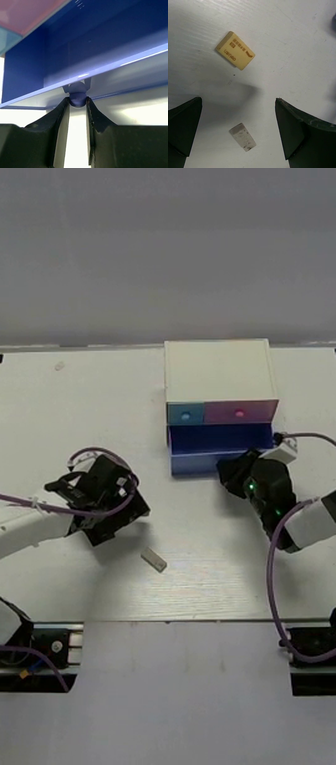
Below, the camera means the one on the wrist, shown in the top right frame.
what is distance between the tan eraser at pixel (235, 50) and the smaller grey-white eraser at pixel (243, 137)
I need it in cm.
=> 12.7 cm
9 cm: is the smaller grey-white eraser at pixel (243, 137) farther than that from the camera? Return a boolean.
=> true
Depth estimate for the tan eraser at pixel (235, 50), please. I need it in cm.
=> 12.8 cm
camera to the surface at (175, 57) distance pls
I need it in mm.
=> 119 mm
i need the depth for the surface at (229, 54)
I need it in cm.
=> 12.8 cm
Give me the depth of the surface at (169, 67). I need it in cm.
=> 12.0 cm
